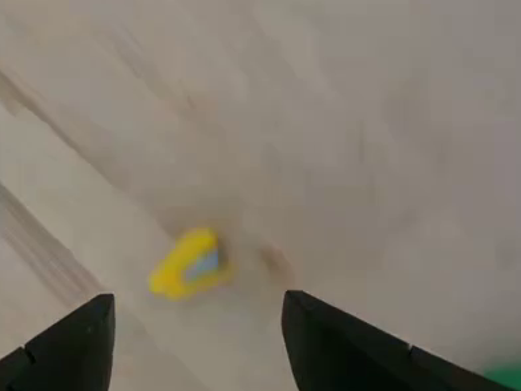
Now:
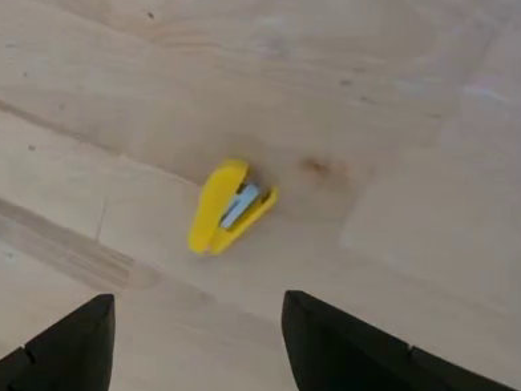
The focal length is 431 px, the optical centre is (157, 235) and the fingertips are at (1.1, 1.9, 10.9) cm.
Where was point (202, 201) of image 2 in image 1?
[172, 252]
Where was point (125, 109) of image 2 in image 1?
[136, 155]
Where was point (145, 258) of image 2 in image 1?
[107, 283]
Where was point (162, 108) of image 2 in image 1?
[166, 166]
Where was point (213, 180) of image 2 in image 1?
[186, 238]
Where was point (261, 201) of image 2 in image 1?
[218, 270]
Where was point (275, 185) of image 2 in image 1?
[233, 262]
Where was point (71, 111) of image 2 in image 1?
[90, 137]
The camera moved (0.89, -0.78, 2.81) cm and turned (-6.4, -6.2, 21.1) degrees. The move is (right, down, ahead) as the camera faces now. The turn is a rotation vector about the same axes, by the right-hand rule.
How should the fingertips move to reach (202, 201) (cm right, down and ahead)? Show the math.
Same point in image 1: (172, 252)
Lens distortion: small
With the camera's turn undone = (172, 252) rotated by (6.4, 6.2, -21.1) degrees = (215, 190)
Shift in x = 215 − 202 = 13 px
Pixels from centre = 215 − 157 = 58 px
Depth = (focal length × move right − pixels from centre × move ahead) / shift = (431 × 0.89 − 58 × 2.81) / 13 = (383.59 − 162.98) / 13 = 220.61 / 13 = 17.0 cm
Right of the camera = (x − centre x) × depth / focal length = (202 − 157) × 17.0 / 431 = 1.8 cm
Down from the camera = (y − centre y) × depth / focal length = (201 − 235) × 17.0 / 431 = -1.3 cm
Offset = (right, down, depth) − fingertips = (1.8, -1.3, 17.0) − (1.1, 1.9, 10.9) = (0.7, -3.2, 6.1) cm
Is that point where the fingertips would close? no
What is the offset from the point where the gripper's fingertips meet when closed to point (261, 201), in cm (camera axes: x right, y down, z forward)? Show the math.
Same point in image 1: (218, 270)
Lens distortion: small, but the parallax is too slight for a reliable depth
Depth ≈ 17.2 cm
Right of the camera = (x − centre x) × depth / focal length = (261 − 157) × 17.2 / 431 = 4.2 cm
Down from the camera = (y − centre y) × depth / focal length = (201 − 235) × 17.2 / 431 = -1.4 cm
Offset = (right, down, depth) − fingertips = (4.2, -1.4, 17.2) − (1.1, 1.9, 10.9) = (3.1, -3.3, 6.3) cm
Is that point where the fingertips would close? no
